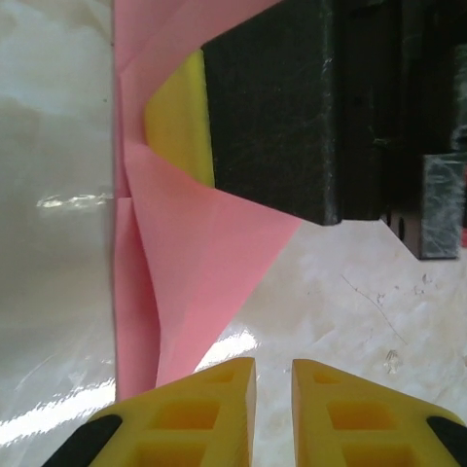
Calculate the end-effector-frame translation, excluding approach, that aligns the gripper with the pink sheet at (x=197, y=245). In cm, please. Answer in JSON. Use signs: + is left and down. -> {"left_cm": 3.0, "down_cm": -0.4}
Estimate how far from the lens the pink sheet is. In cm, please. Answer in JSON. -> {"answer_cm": 14.8}
